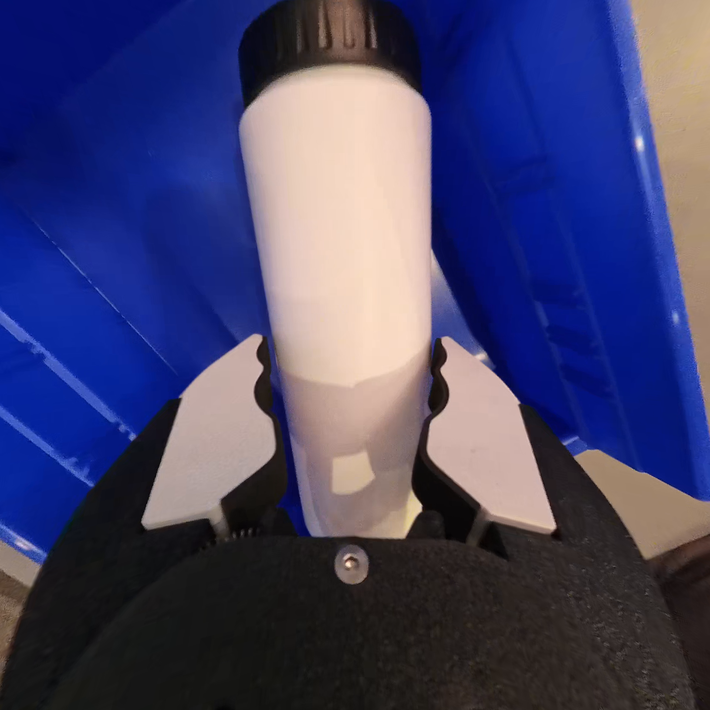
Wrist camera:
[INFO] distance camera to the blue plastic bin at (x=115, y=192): 15.1cm
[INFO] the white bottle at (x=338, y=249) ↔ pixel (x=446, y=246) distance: 9.9cm
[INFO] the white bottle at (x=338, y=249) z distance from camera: 9.4cm
